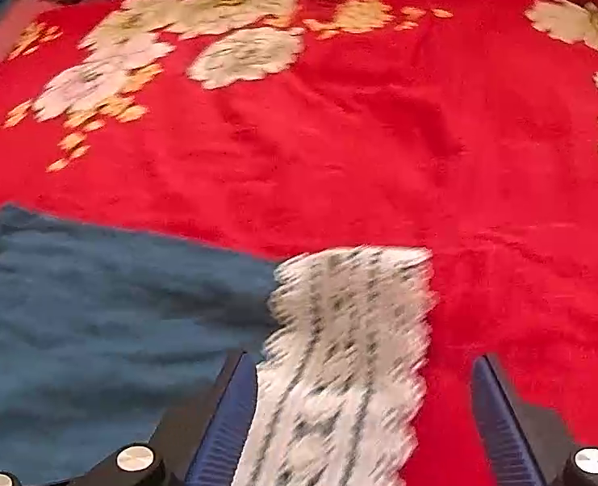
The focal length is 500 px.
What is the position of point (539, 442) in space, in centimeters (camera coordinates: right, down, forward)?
(4.2, 3.6, 7.7)

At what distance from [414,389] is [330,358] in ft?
0.110

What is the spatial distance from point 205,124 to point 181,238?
135 mm

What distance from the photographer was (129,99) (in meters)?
0.417

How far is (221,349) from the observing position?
0.673 feet

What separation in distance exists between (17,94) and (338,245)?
0.489m

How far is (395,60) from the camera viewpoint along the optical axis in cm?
37.8

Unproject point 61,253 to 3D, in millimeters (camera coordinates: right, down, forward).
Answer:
(-141, 6, 270)

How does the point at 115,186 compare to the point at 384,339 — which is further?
the point at 115,186

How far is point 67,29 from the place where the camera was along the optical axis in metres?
0.651

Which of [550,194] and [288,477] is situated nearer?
[288,477]

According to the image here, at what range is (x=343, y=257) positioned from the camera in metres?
0.199

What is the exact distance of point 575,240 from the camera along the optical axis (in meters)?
0.208

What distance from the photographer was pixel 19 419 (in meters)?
0.194

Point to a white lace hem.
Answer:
(335,403)

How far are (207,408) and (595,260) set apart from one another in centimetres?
18.6

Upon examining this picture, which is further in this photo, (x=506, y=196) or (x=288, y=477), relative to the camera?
(x=506, y=196)

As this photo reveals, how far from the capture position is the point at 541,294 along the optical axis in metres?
0.193
